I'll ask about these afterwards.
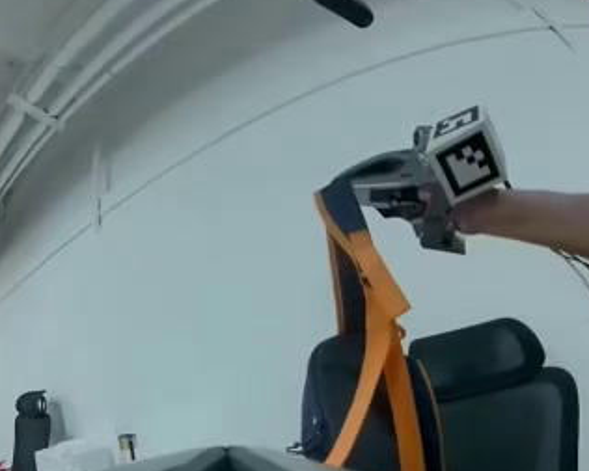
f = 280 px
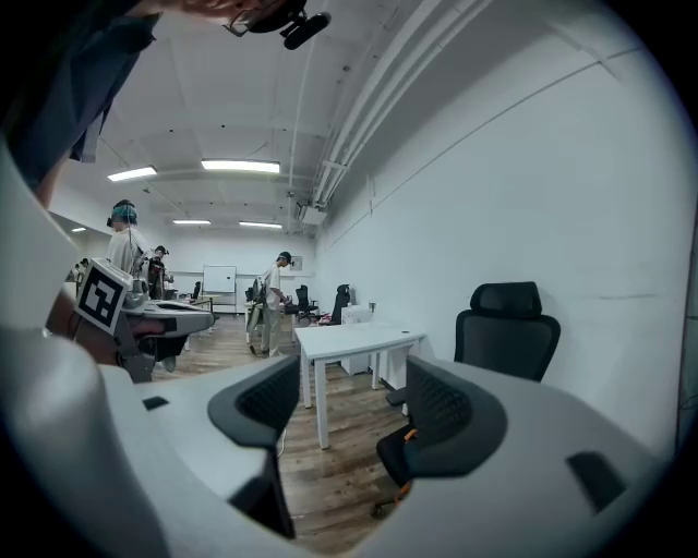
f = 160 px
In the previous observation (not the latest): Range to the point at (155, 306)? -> Somewhere near 107 centimetres.
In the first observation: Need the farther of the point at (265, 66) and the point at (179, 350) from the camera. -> I'd go with the point at (265, 66).
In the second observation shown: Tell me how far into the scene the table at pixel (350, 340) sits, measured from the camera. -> Roughly 106 centimetres from the viewpoint.
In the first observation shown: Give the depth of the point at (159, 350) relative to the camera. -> That's 99 centimetres.
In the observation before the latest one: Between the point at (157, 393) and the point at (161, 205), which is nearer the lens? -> The point at (157, 393), I think.
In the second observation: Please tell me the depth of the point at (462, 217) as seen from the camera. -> Roughly 89 centimetres from the viewpoint.
